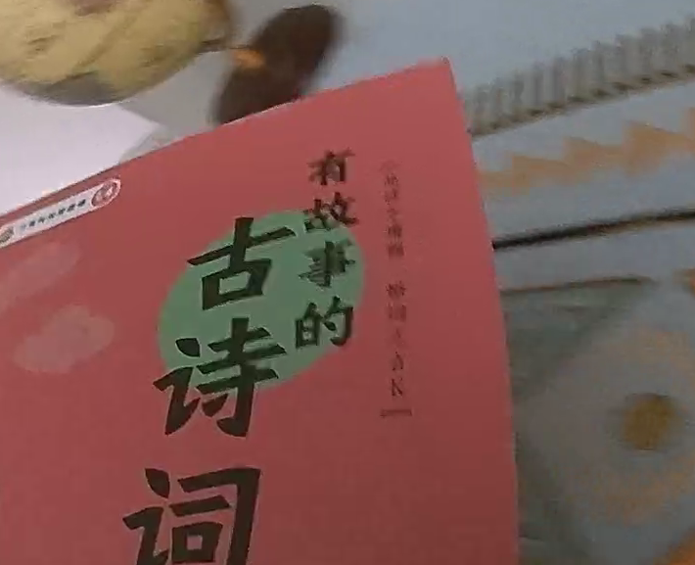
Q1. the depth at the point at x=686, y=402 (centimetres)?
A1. 12.9

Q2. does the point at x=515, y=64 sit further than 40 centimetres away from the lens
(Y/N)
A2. N

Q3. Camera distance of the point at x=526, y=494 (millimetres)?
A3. 149

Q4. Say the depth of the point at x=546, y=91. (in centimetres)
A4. 21.4

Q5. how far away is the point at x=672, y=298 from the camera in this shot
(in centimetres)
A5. 14.4

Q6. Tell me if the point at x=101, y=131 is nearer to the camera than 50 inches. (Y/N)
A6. N

